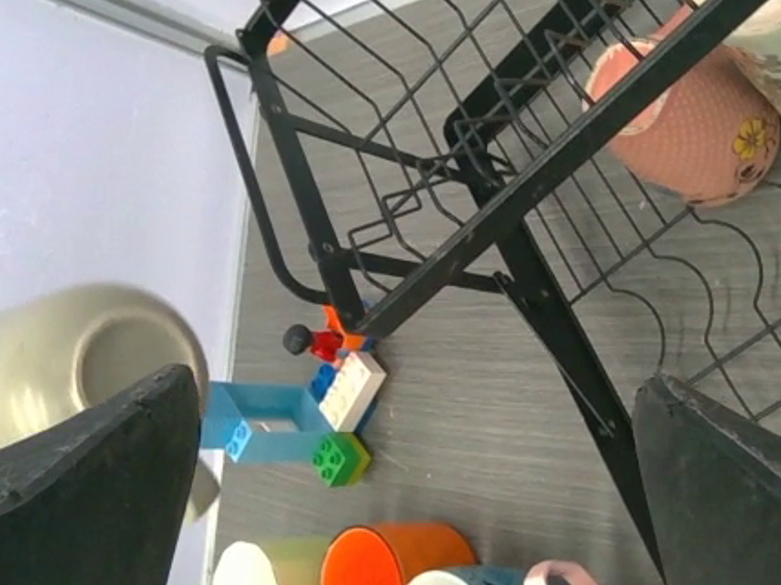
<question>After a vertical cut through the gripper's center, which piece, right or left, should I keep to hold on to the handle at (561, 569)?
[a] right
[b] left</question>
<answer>[a] right</answer>
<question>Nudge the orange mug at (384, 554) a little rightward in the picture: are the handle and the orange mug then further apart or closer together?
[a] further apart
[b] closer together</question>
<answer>[b] closer together</answer>
